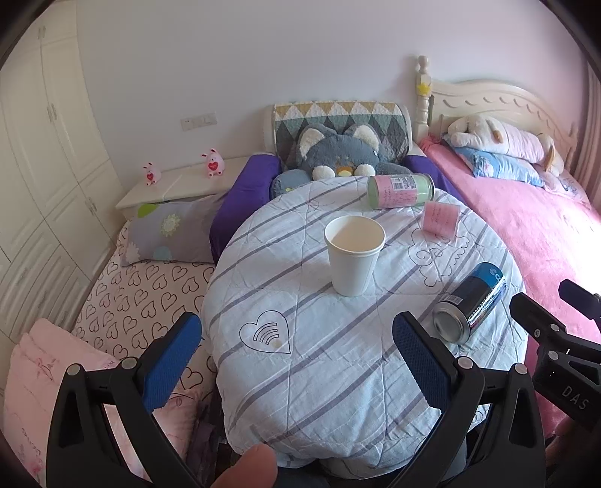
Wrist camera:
Prompt: How far is the spot at pixel (135, 140) beyond the spot at pixel (289, 225) as seen from the camera?
Response: 0.855 m

Prompt: In this picture, how far from the camera is the spot at pixel (233, 108)?
Response: 1.155 m

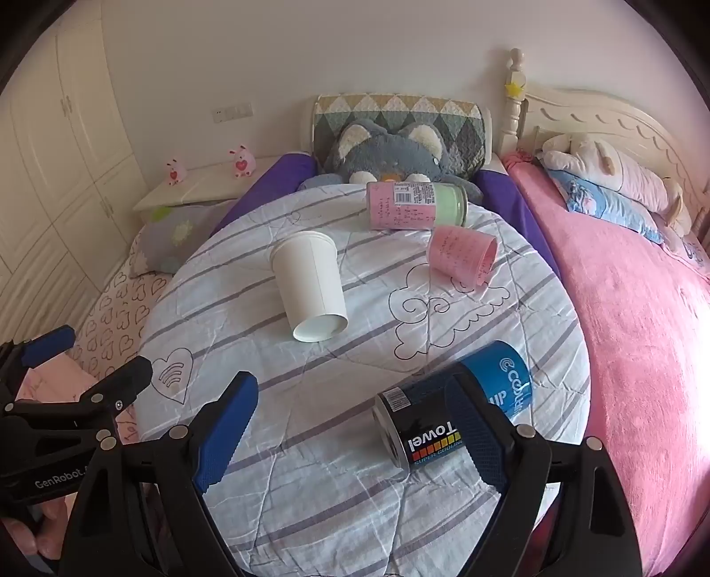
Prompt: In this picture, how far from the camera is the spot at pixel (315, 229)?
Response: 0.388 m

